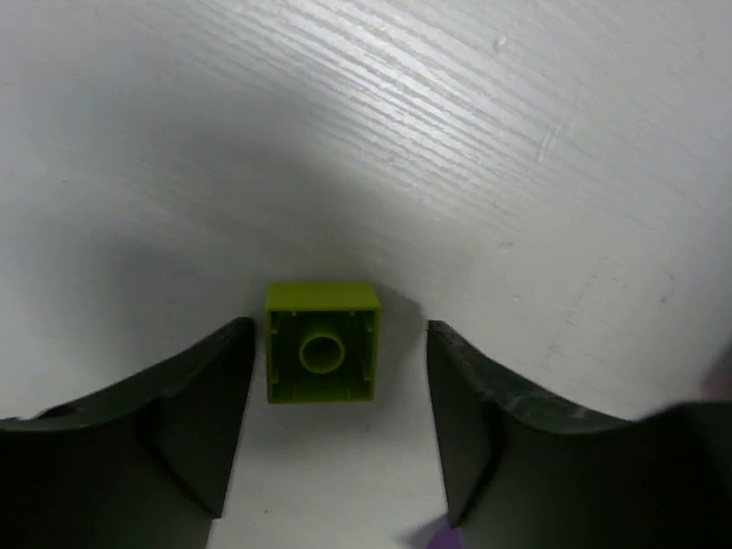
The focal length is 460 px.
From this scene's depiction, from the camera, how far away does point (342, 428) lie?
0.171 metres

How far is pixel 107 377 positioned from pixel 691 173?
0.681 ft

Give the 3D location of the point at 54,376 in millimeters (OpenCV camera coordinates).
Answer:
(-101, 33, 147)

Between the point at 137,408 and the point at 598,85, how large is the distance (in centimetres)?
15.1

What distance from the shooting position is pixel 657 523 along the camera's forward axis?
0.039m

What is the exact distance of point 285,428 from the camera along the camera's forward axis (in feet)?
0.548

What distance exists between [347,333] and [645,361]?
0.124 meters

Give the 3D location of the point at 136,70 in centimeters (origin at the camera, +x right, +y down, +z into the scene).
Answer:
(-6.2, -5.5, 12.2)

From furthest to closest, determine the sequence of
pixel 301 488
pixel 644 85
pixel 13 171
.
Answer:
1. pixel 301 488
2. pixel 644 85
3. pixel 13 171

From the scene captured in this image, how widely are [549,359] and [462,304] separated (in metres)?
0.044

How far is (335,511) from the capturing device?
0.184 m

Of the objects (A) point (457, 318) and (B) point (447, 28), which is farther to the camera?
(A) point (457, 318)

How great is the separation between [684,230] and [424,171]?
0.098 metres

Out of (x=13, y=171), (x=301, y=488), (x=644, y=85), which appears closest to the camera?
(x=13, y=171)

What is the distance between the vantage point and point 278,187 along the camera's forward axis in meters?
0.138

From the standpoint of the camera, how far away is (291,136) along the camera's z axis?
13.4 centimetres

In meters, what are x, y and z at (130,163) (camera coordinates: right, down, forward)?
(-0.067, -0.032, 0.129)

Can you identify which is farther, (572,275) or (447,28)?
(572,275)

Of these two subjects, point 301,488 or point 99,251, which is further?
point 301,488

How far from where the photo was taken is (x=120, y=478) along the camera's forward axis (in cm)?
6.5

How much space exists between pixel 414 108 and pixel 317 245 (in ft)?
0.165

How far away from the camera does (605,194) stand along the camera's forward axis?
0.156 m

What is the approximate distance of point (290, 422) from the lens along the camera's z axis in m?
0.166
